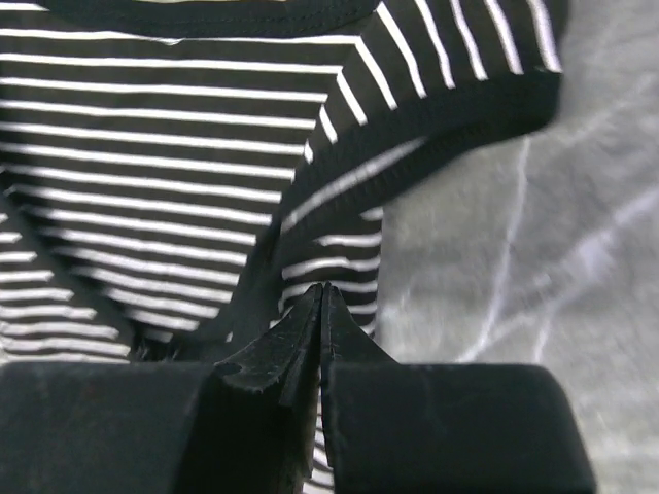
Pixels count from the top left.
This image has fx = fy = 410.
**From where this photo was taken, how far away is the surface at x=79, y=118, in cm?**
The depth is 16.9 cm.

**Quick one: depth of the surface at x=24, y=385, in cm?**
Roughly 3.3 cm.

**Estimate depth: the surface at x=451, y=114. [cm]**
I'd estimate 11.9 cm.

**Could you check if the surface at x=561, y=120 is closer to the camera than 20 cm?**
Yes.

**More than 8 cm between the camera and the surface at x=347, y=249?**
Yes.

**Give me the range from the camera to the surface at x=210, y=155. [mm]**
It's roughly 159 mm from the lens.

